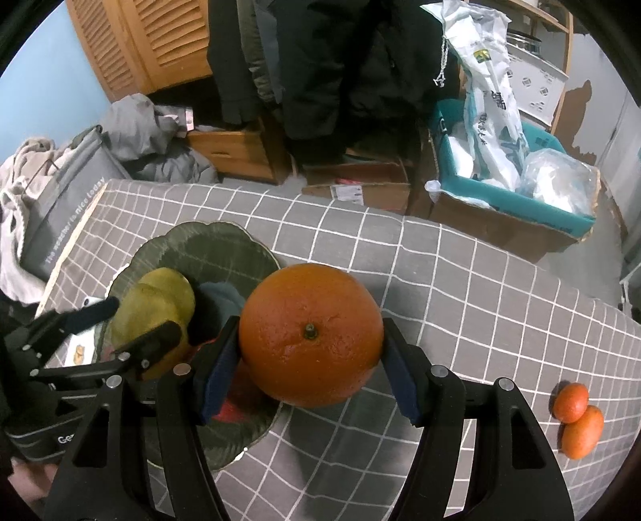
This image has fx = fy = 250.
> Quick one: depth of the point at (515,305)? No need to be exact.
About 7 in from the camera.
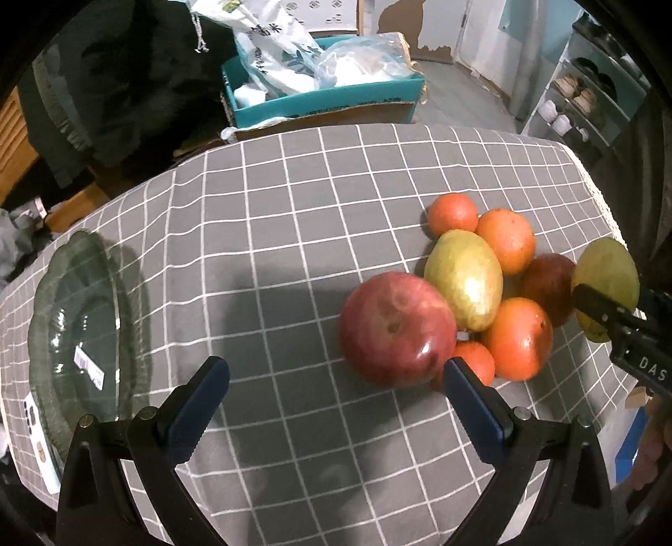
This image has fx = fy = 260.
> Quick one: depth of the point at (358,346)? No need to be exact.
About 5 in from the camera.
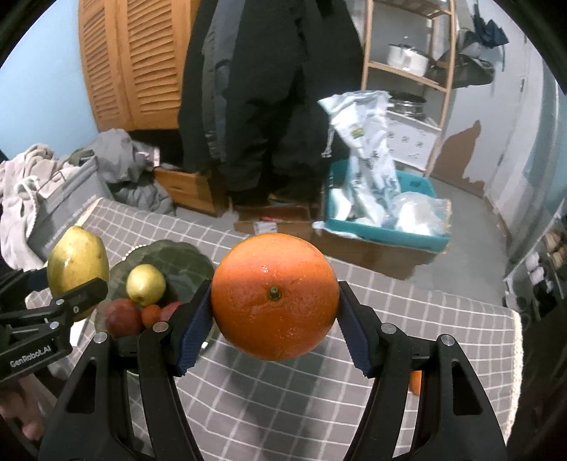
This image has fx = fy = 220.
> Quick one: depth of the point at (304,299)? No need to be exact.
About 3 in from the camera.
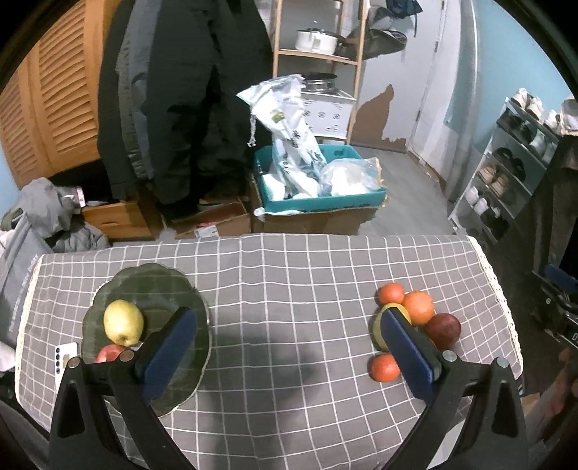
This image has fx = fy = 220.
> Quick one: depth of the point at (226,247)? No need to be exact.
About 15 in from the camera.
